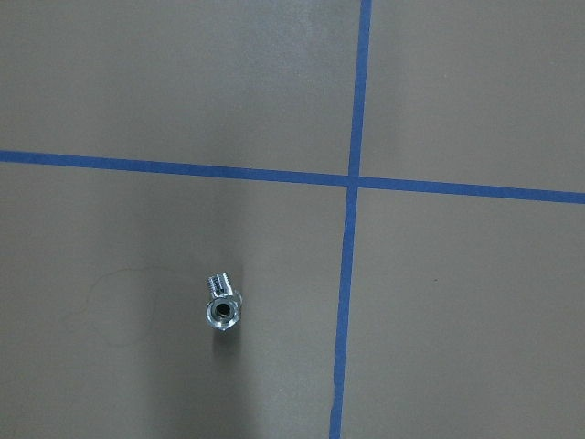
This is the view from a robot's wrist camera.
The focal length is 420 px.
From the viewpoint of this photo, the spot at column 202, row 263 is 38.3 cm away.
The spot at column 111, row 46 sits 38.4 cm from the camera.
From the viewpoint of this photo, the spot at column 398, row 207 is 38.8 cm away.
The spot at column 297, row 376 and the spot at column 339, row 375 are 3.8 cm apart.
Measured in 3D, the distance from the spot at column 486, row 95 to the spot at column 202, row 263 is 30.3 cm.
The z-distance from the camera to the spot at column 486, row 95 is 39.2 cm.
The photo places the spot at column 339, row 375 at a depth of 38.4 cm.
